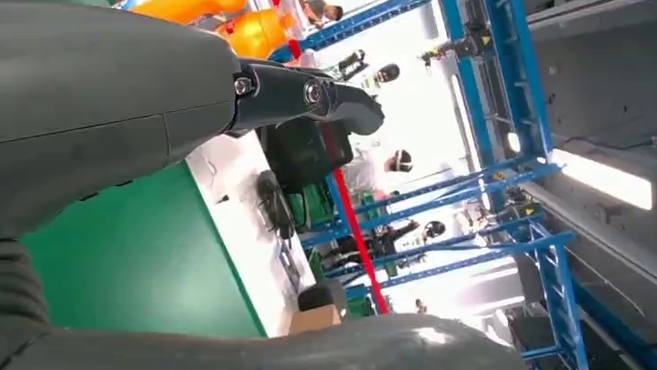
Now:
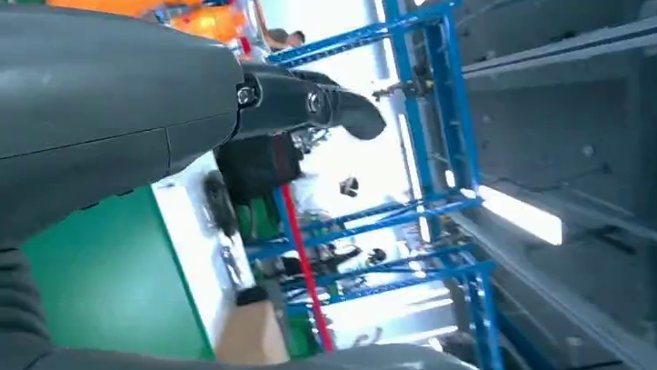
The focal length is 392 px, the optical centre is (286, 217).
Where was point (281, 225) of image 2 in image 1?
[334, 209]
